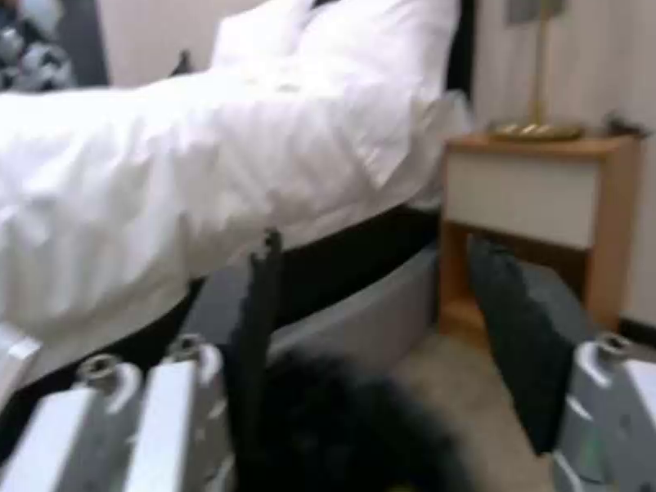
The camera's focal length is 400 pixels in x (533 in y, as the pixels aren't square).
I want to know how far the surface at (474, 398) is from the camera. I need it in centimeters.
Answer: 93.5 centimeters
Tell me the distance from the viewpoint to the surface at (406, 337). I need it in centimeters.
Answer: 108.7 centimeters
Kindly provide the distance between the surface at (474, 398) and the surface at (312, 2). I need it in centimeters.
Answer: 138.0 centimeters
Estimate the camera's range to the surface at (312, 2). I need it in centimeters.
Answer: 172.3 centimeters
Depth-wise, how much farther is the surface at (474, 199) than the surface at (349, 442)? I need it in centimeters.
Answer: 77.0 centimeters
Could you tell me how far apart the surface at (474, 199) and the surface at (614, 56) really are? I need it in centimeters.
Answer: 48.5 centimeters
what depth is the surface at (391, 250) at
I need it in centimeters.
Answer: 106.8 centimeters
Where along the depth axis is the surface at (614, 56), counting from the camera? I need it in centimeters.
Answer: 104.5 centimeters
